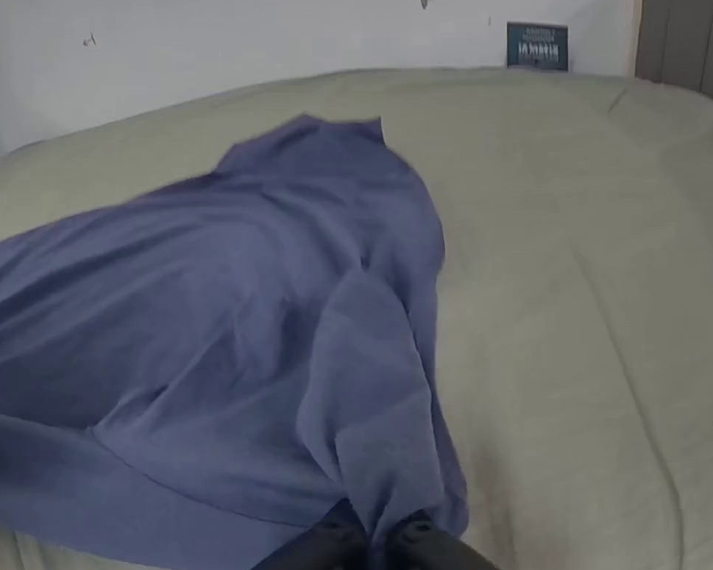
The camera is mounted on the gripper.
From where the picture was taken, the point at (482, 15) is about 932 mm away.
Depth-wise, of the point at (102, 129) and the point at (569, 158), the nearer is the point at (569, 158).
Comparing the point at (615, 315) and the point at (392, 18), the smaller distance from the camera belongs to the point at (615, 315).
Looking through the camera, the point at (463, 339) is about 255 mm away.
From the lens, the point at (647, 565) is about 132 mm away.
Measured in 3D, the distance from the point at (482, 15) to the point at (463, 339) is 1045 mm.
